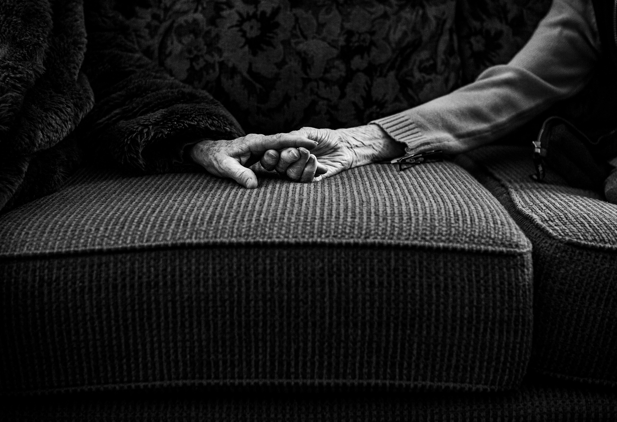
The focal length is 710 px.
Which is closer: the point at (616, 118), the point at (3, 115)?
The point at (3, 115)
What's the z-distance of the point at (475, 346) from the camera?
Roughly 31.4 inches
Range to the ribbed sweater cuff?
Roughly 41.4 inches
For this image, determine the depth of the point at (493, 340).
Roughly 31.3 inches
